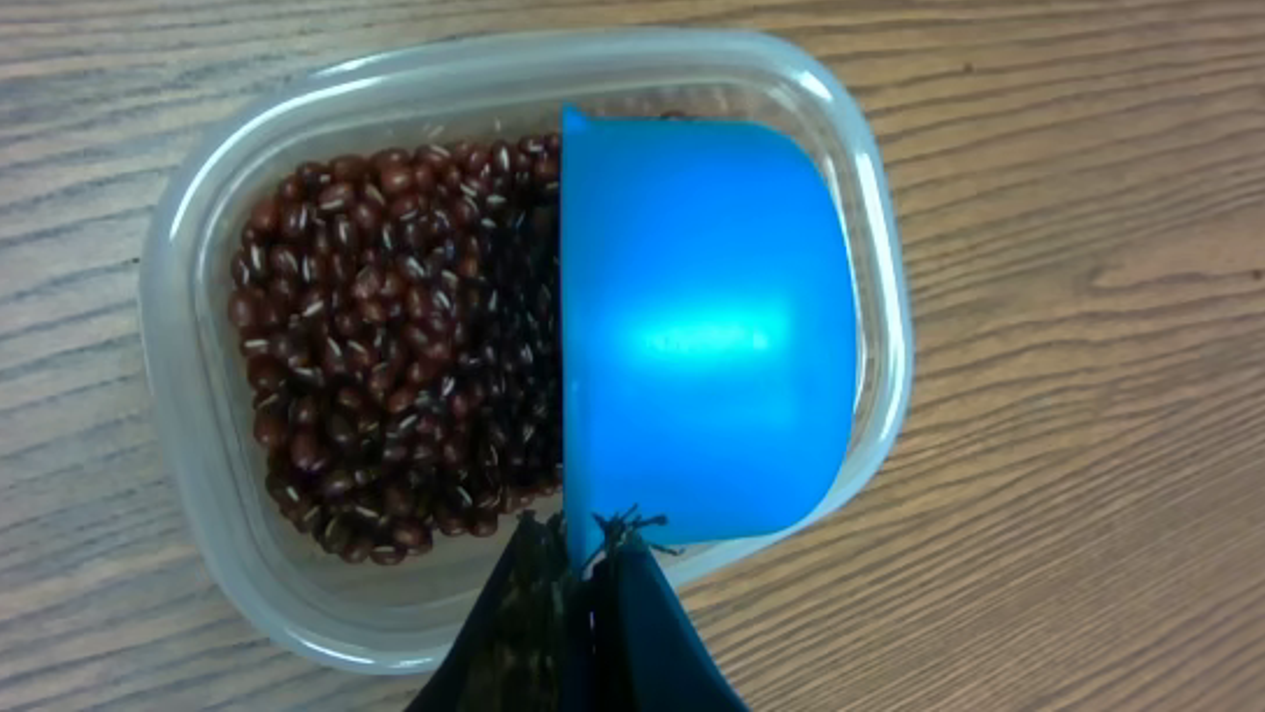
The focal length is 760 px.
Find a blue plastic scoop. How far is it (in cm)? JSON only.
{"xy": [710, 338], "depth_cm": 10.1}
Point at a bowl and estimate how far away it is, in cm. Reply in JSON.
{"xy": [368, 617], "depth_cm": 14.1}
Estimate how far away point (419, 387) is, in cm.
16.2
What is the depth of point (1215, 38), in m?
0.339
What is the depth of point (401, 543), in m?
0.159
